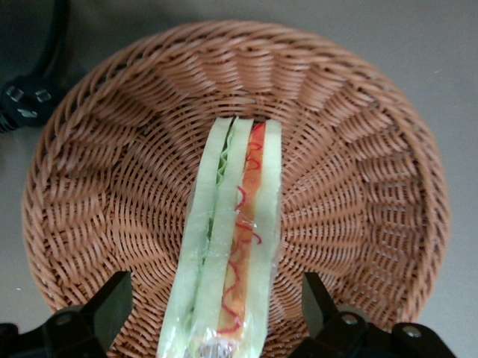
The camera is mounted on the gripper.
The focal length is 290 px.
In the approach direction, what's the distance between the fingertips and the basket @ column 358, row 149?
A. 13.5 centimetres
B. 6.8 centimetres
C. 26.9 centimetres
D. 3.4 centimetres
B
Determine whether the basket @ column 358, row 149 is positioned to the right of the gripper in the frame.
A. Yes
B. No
A
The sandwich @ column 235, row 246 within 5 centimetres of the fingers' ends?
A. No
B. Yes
B
